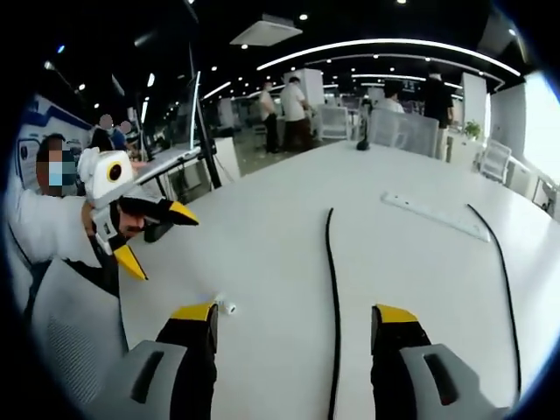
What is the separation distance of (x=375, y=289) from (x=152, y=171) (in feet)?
1.88

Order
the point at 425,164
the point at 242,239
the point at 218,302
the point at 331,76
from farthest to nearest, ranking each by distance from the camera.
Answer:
the point at 331,76 > the point at 425,164 > the point at 242,239 > the point at 218,302

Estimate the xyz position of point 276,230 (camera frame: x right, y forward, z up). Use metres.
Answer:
(-0.020, 0.359, -0.024)

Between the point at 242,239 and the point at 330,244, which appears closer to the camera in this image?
the point at 330,244

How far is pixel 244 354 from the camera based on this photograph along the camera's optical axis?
0.17m

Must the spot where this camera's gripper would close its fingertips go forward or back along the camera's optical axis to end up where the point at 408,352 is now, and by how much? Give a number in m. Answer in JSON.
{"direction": "back", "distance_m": 0.078}

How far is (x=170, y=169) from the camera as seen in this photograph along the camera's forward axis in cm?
44.2

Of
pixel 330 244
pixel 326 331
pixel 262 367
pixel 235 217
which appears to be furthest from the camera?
pixel 235 217

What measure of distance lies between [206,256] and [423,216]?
1.491 ft

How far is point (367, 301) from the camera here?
206 millimetres

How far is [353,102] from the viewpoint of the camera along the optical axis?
2730 mm

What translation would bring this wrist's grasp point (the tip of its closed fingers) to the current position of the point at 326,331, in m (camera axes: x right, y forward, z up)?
(0.042, 0.057, -0.069)

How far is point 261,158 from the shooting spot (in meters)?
3.57

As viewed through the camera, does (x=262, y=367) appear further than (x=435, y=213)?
No

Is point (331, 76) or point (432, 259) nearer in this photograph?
point (432, 259)

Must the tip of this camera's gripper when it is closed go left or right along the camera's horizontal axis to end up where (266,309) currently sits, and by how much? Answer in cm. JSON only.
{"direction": "left", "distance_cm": 3.1}

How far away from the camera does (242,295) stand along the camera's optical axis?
0.24m

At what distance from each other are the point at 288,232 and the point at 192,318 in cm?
27.8

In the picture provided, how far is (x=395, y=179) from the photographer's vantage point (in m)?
0.49

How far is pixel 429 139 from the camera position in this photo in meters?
0.73

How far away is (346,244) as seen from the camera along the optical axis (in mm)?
300

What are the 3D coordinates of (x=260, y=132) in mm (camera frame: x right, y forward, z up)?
(-636, 4056, 2032)

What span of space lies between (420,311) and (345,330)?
106mm

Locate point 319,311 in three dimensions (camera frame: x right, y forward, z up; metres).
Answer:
(0.041, 0.208, -0.116)

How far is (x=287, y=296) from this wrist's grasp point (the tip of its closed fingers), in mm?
116

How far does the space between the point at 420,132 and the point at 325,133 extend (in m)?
1.98

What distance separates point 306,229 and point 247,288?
159 millimetres
